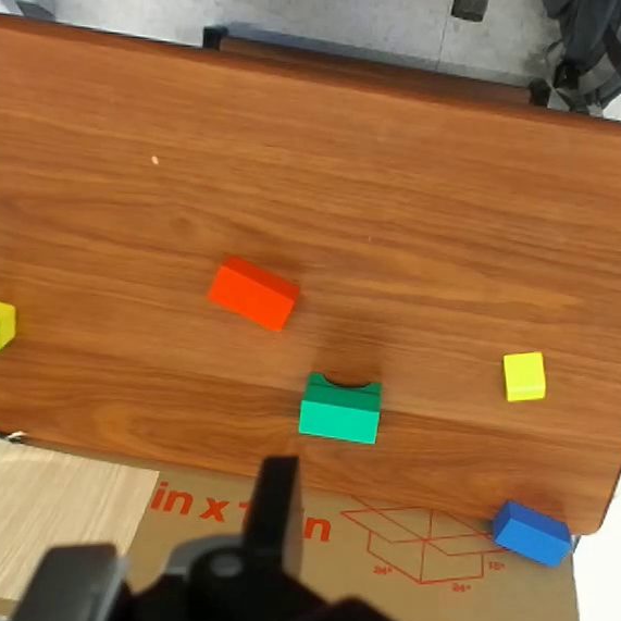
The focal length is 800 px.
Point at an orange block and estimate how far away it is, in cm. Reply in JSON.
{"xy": [252, 292], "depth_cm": 59.7}
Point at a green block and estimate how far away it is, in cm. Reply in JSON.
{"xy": [339, 411], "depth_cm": 59.9}
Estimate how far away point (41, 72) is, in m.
0.56
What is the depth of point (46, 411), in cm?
70.1
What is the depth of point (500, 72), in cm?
118.7
